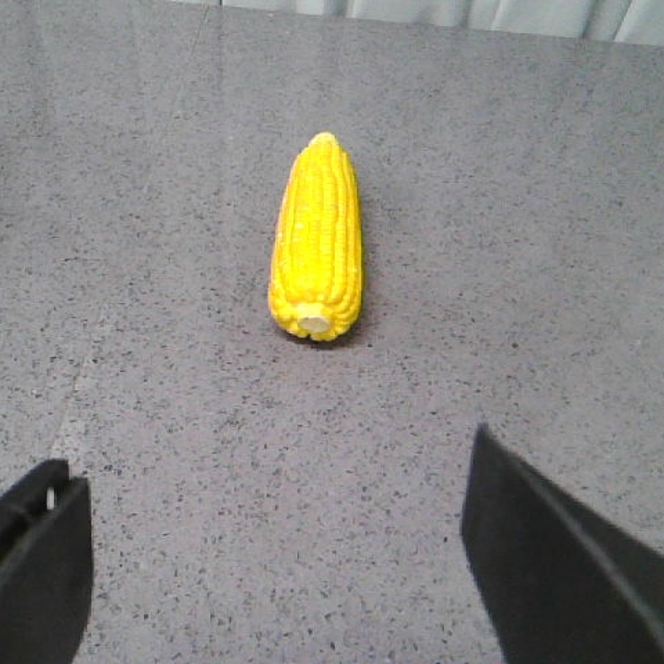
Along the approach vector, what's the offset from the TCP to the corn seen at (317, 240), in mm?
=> 269
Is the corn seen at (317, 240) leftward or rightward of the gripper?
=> right
